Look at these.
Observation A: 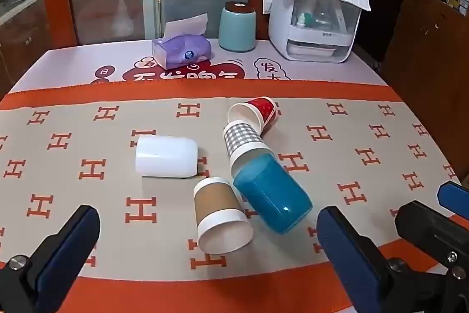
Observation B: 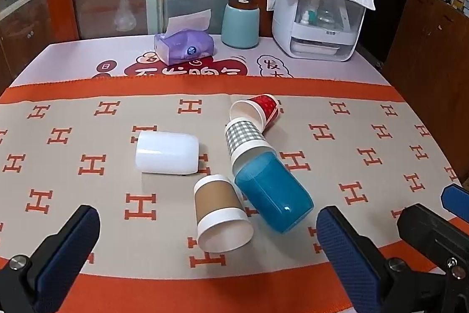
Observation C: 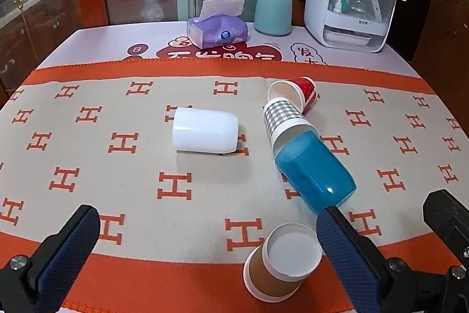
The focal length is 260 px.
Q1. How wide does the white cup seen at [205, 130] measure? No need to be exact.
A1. Approximately 6 centimeters.

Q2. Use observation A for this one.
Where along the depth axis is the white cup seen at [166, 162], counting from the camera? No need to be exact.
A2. The depth is 37 centimeters.

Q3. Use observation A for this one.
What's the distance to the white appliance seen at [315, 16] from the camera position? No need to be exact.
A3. It's roughly 64 centimeters from the lens.

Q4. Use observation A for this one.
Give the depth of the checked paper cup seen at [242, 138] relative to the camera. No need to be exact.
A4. 38 centimeters, roughly.

